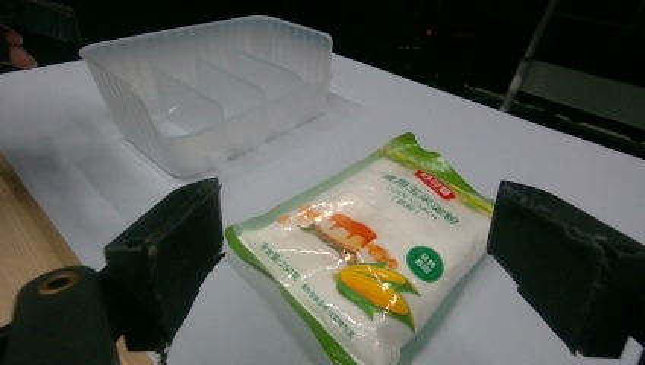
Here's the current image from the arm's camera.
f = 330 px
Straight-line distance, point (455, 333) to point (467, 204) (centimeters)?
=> 10.8 cm
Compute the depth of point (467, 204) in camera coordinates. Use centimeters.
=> 27.5 cm
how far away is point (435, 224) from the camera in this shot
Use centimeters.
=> 24.5 cm
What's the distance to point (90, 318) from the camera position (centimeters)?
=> 5.1 cm
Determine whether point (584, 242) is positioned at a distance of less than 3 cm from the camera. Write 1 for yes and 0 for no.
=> 0
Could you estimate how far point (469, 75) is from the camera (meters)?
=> 2.085 m
